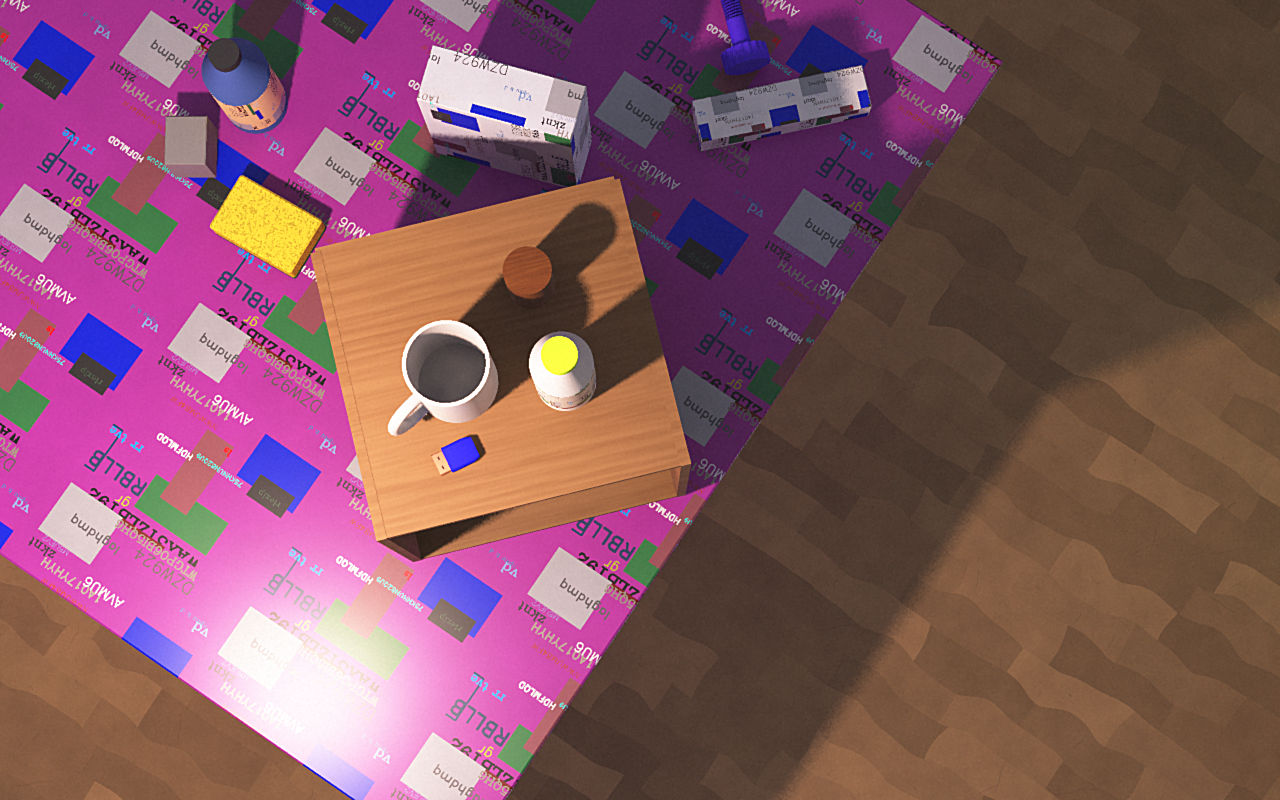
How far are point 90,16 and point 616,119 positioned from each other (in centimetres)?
55.8

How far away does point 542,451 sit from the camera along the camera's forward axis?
6.165 feet

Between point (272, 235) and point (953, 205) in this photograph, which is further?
point (953, 205)

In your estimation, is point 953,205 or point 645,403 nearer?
point 645,403

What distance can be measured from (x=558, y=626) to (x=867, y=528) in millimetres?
845

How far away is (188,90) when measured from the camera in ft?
7.315

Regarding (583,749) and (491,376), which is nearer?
(491,376)

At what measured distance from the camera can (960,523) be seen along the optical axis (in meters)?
2.902

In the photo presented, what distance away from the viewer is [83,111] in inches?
87.68

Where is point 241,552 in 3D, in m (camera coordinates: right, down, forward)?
(-0.400, 0.153, 2.164)

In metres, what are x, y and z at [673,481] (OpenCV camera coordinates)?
(0.033, 0.081, 2.146)

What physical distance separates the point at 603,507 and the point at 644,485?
0.153 feet

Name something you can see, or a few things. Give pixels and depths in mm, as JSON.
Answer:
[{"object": "bottle", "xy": [563, 370], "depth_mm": 1740}, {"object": "sponge", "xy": [268, 226], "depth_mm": 2174}]

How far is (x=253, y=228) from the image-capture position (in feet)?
7.131

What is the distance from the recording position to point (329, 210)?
7.256ft

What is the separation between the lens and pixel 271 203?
217.7cm

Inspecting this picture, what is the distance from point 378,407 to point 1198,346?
1443mm

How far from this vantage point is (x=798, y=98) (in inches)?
86.11
